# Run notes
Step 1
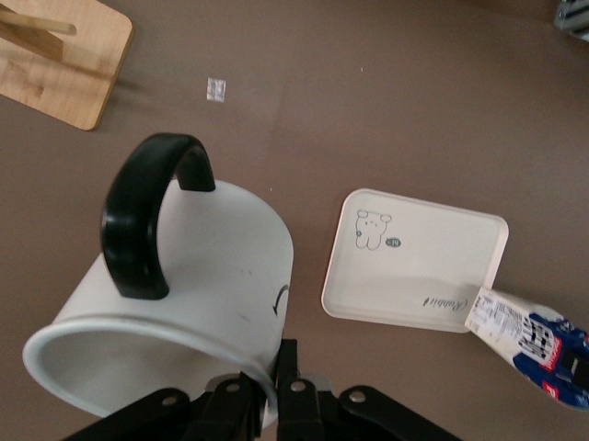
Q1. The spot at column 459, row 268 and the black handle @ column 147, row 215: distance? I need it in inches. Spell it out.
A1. Twenty-five inches

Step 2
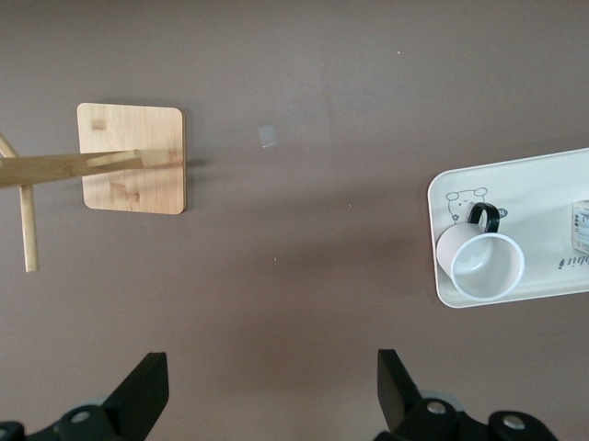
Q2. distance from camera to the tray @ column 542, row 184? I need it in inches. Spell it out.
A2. Twenty inches

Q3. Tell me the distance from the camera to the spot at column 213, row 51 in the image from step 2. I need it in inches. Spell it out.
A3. Twenty inches

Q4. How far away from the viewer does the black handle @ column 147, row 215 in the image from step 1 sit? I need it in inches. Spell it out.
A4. Four inches

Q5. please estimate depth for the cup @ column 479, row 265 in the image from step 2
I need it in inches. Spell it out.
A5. Twenty-two inches

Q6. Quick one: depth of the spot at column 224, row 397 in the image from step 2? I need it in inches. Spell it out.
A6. Twenty-five inches

